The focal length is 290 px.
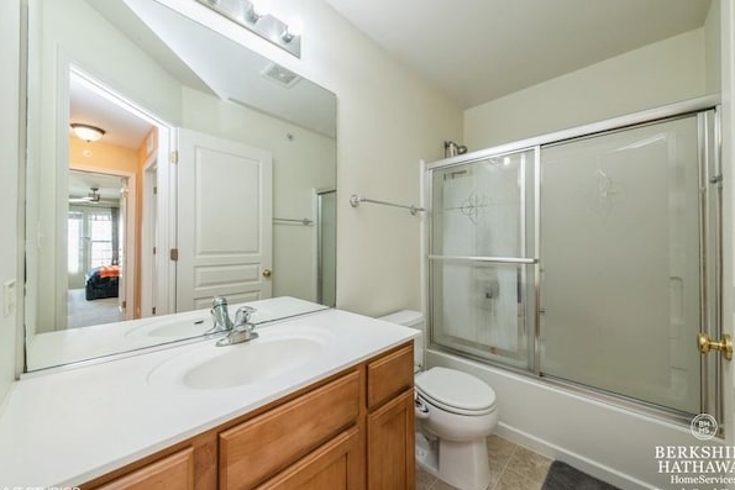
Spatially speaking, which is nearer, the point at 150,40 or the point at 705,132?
the point at 150,40

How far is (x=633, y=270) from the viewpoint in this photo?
1.51 meters

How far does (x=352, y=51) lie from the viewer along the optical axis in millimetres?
1695

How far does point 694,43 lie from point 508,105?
1.04 m

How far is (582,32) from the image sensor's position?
1699 millimetres

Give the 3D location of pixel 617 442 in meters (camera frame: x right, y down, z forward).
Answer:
(1.23, 0.97, 1.41)

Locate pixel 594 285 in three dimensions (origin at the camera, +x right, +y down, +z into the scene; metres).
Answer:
(1.29, 0.23, 1.62)

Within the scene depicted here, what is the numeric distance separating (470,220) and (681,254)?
3.64ft

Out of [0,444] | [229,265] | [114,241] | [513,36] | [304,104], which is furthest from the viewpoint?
[513,36]

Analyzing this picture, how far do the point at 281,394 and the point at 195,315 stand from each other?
60cm

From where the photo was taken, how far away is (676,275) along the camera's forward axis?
1387 millimetres

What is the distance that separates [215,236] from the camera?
3.90ft

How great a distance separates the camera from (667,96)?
1.76 metres

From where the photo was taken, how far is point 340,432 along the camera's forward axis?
34.6 inches

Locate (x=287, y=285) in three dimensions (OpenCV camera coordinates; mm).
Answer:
(-398, 201, 1417)

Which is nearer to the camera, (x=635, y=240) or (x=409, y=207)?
(x=635, y=240)

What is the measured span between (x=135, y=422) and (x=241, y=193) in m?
0.89

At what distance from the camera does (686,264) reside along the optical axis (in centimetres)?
136

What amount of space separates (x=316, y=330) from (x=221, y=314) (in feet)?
1.23

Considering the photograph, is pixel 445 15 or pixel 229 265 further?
pixel 445 15

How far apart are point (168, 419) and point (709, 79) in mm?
2837

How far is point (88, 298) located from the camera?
0.92 meters

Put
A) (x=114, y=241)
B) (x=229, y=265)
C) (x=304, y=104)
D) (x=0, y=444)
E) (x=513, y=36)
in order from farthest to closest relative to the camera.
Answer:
(x=513, y=36) → (x=304, y=104) → (x=229, y=265) → (x=114, y=241) → (x=0, y=444)
